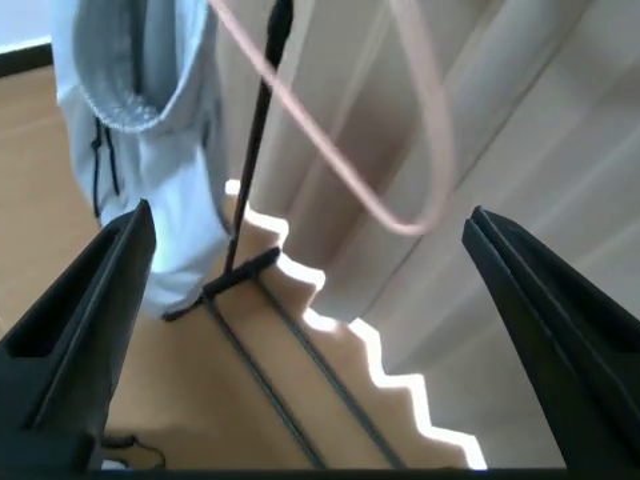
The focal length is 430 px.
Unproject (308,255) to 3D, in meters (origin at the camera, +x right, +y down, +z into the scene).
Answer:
(-0.032, 0.040, 1.130)

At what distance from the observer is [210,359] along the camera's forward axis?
1080mm

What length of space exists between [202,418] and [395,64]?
867 millimetres

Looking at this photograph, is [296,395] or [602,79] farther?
[296,395]

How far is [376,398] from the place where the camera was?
113.5cm

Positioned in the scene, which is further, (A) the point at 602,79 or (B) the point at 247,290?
(B) the point at 247,290

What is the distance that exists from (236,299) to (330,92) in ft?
2.110

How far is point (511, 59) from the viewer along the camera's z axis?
541mm

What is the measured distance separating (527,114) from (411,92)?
0.168 meters

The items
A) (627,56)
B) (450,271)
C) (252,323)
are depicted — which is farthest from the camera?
(252,323)

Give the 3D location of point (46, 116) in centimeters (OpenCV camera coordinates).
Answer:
(-91.0, -41.1, 134.7)

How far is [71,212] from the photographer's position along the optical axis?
3.937ft

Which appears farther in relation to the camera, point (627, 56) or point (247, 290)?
point (247, 290)

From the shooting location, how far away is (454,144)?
2.161ft

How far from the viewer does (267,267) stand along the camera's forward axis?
4.084 feet

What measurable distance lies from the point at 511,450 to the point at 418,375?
25.4 centimetres

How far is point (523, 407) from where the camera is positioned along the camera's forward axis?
0.907 meters

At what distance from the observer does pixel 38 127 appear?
4.346ft

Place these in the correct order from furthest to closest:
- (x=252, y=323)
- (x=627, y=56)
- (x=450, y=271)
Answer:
(x=252, y=323), (x=450, y=271), (x=627, y=56)

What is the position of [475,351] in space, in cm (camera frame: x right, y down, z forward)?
(31.3, 22.7, 90.6)

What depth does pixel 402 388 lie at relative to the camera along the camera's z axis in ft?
3.817

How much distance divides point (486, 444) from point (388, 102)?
0.850 meters
